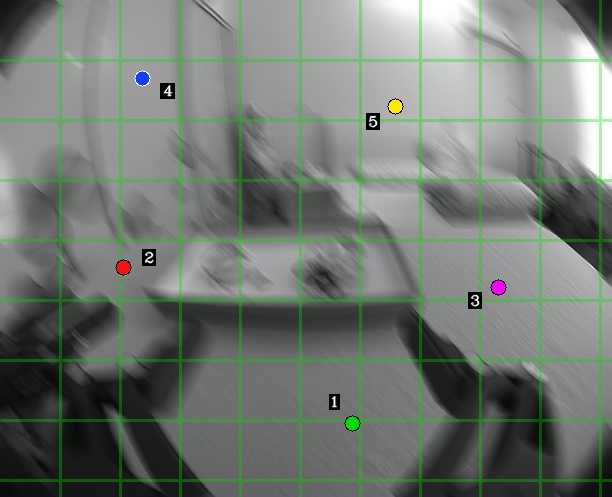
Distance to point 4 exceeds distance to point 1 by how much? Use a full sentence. Seen from the camera, point 4 lies further off than point 1 by about 23.7 in.
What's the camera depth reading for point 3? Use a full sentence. The range from the camera to point 3 is 9.7 in.
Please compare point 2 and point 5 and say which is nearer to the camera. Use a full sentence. In this photo, of point 2 and point 5, the one closer to the camera is point 2.
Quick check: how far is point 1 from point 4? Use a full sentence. Measured in 3D, the distance from point 1 to point 4 is 57.4 in.
